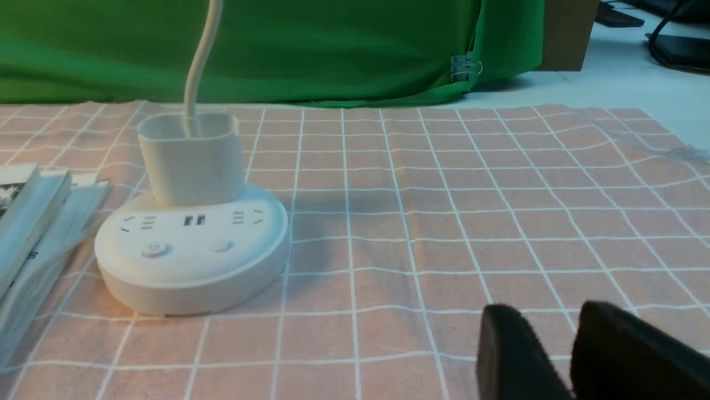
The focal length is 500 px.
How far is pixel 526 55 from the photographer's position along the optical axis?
0.660 meters

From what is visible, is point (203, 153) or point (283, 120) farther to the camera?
point (283, 120)

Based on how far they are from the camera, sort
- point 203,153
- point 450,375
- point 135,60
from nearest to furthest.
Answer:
1. point 450,375
2. point 203,153
3. point 135,60

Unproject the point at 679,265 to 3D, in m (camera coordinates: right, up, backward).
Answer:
(0.235, -0.042, -0.379)

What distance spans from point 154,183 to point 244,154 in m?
0.157

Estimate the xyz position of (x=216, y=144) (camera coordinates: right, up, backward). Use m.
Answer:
(-0.106, 0.046, -0.358)

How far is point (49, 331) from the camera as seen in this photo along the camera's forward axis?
0.310m

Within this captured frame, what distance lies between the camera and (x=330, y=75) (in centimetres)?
63.4

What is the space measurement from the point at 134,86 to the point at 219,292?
0.407 meters

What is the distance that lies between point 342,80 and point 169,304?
40.1 cm

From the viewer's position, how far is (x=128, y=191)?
1.461 feet

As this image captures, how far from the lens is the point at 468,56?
0.629 metres

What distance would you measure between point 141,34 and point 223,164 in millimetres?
328

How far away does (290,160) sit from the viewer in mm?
515

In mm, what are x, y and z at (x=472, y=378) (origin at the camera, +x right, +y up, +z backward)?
(62, -98, -291)

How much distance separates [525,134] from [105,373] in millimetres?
465

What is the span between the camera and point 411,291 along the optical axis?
35.3cm

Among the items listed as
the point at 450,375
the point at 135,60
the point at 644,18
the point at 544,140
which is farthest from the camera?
the point at 644,18

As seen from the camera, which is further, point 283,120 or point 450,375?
point 283,120

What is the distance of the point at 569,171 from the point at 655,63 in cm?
41.1

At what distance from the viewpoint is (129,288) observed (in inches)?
12.51

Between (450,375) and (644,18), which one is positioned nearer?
(450,375)

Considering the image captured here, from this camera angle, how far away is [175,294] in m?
0.314
